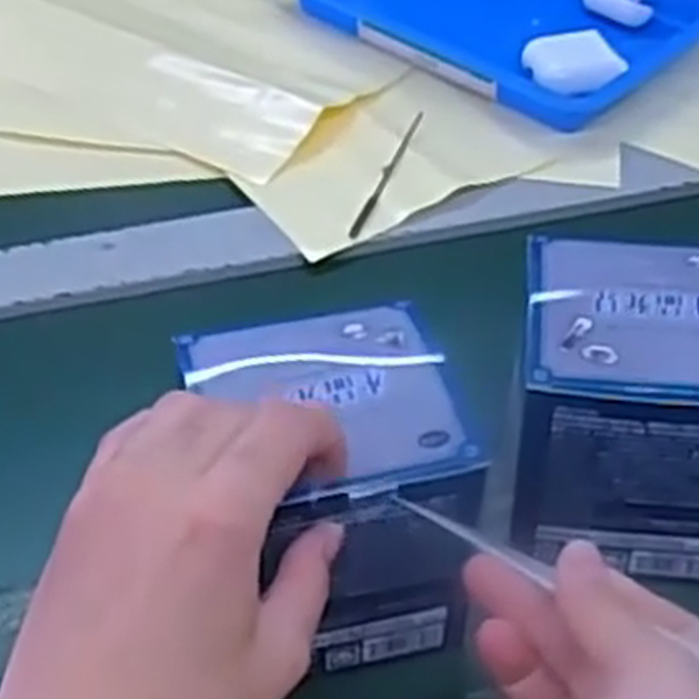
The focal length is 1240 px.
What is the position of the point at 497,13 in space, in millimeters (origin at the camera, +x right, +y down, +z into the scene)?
(88, -197, 745)

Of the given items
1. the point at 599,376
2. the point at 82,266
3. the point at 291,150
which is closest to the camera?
the point at 599,376

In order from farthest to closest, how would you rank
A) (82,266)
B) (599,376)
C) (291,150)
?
(291,150)
(82,266)
(599,376)

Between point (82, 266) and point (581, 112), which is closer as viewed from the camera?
point (82, 266)

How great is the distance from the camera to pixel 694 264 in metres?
0.424

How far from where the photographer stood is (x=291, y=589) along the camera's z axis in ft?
1.073

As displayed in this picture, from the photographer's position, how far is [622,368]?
15.38 inches

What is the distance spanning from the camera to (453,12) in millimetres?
747

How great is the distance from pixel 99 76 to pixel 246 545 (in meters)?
0.445

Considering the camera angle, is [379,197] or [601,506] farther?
[379,197]

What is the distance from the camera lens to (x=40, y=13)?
0.729m

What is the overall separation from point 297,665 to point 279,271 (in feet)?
0.942

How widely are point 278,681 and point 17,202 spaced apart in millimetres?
380

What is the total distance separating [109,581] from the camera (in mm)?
288

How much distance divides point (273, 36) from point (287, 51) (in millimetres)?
20

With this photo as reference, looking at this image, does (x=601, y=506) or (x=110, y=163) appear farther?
(x=110, y=163)

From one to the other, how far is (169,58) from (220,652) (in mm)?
463

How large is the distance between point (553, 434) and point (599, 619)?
99 millimetres

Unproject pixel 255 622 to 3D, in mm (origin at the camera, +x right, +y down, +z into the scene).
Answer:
(-23, 68, 304)

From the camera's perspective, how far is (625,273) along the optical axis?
1.384 feet

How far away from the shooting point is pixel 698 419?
0.385 metres

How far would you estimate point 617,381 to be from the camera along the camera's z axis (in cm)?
38.8

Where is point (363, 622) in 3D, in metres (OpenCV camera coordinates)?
(0.005, 0.088, 0.395)
